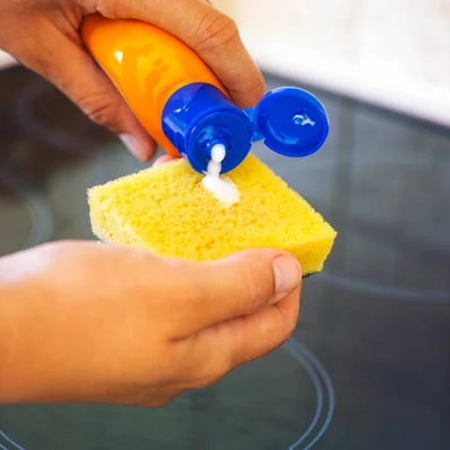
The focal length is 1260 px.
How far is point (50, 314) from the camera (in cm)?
40.5
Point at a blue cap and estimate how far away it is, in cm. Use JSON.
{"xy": [242, 127], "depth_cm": 48.7}
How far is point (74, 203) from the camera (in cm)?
66.0
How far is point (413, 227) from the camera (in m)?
0.640
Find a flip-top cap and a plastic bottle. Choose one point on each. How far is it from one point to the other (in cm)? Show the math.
Flip-top cap: pixel (290, 122), depth ≈ 49.8 cm
Plastic bottle: pixel (197, 98), depth ≈ 48.6 cm
Gap across the image ≈ 3.8 cm
Depth gap = 49.8 − 48.6 = 1.2 cm
Total distance = √(gap across the image² + depth gap²) = √(3.8² + 1.2²) = 4.0 cm
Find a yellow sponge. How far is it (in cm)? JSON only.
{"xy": [205, 219], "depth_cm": 48.4}
